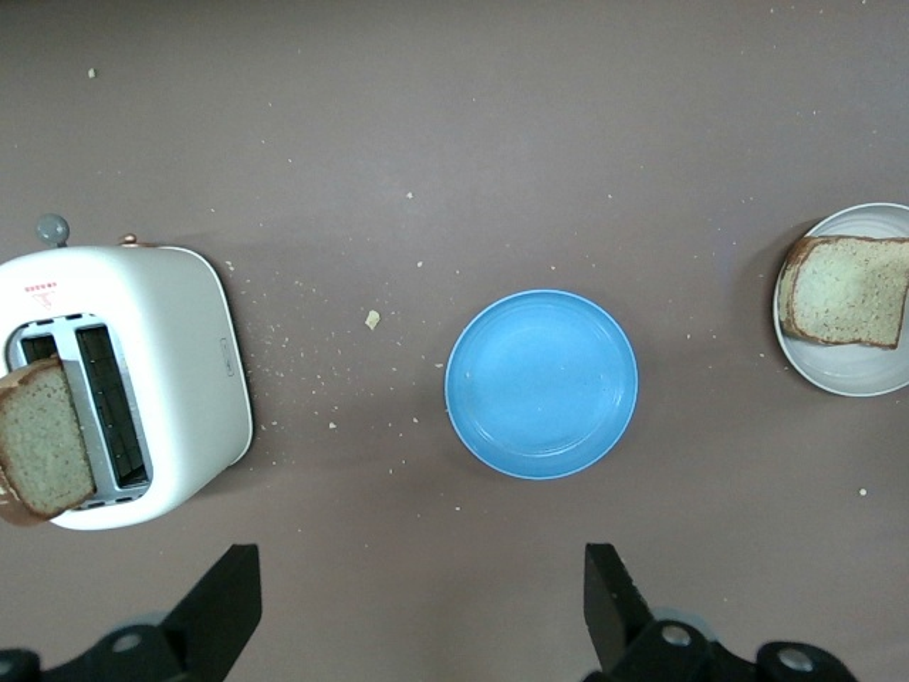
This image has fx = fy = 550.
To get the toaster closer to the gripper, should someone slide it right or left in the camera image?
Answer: Right
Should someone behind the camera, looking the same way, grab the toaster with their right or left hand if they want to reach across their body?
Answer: Right
